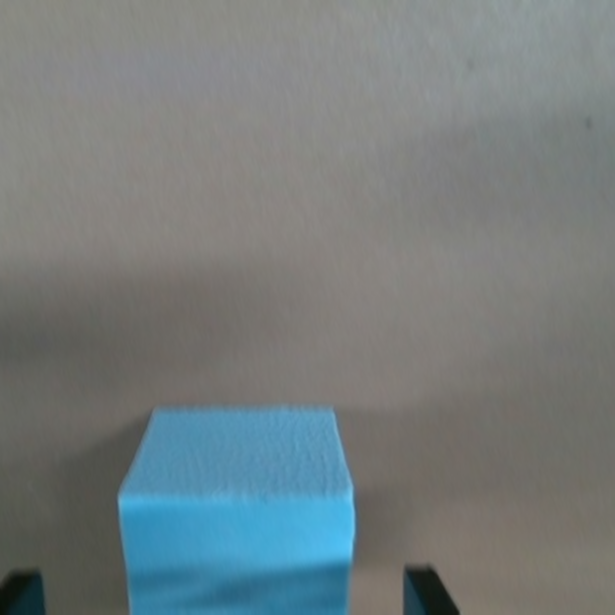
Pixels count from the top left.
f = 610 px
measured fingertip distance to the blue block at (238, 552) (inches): 1
